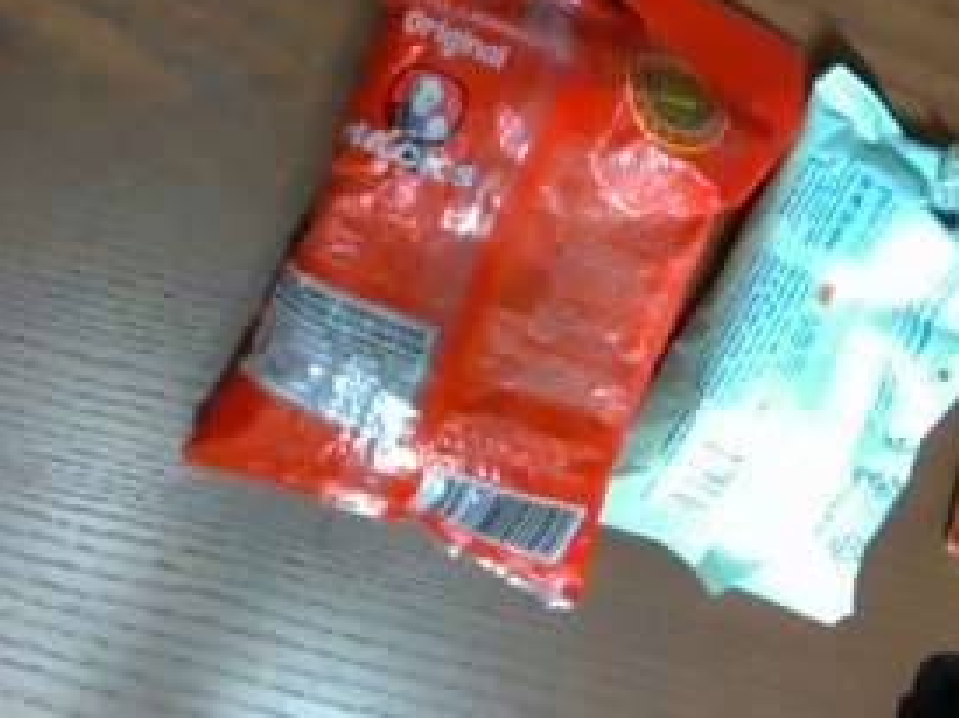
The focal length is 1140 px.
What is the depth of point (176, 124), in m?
0.286
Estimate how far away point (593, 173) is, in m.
0.262
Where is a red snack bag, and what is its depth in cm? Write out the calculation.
Location: (579, 99)
Edge pixels: (337, 147), (687, 281)
Size in pixels = sqrt((687 - 337)^2 + (281 - 147)^2) = 375 px
Real size: about 8.9 cm
Depth = focal length * real size / size in pixels = 1140 * 8.9 / 375 = 27.1 cm
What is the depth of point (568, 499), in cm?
28.3
